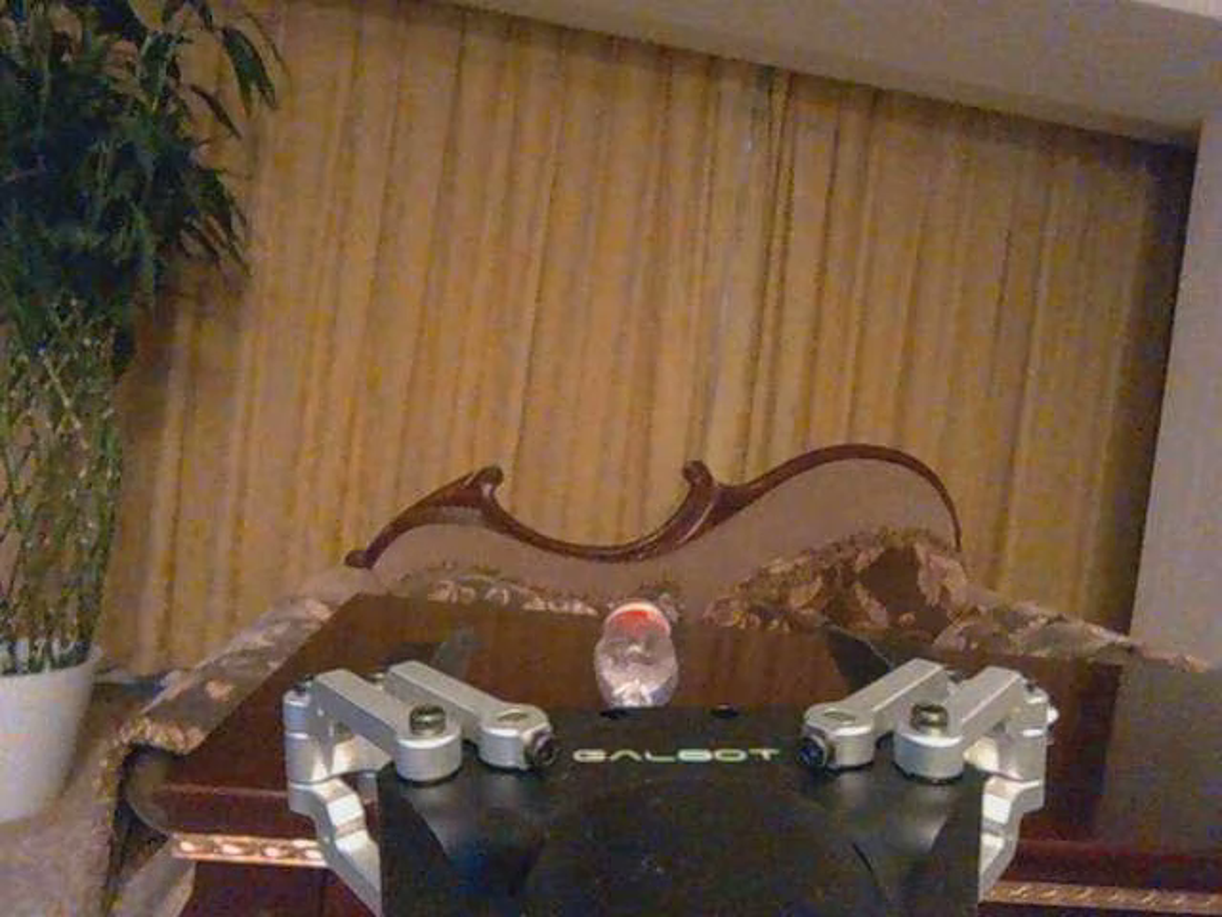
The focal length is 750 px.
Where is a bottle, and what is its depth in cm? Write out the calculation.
Pixel: (636, 650)
Edges: (595, 663), (674, 648)
Size in the image = √((674 − 595)² + (663 − 648)²) = 80 px
True size ≈ 6.5 cm
Depth = focal length × true size / size in the image = 750 × 6.5 / 80 = 60.9 cm
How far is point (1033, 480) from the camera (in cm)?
280.1
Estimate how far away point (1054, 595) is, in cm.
283.7
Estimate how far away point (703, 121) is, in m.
2.550
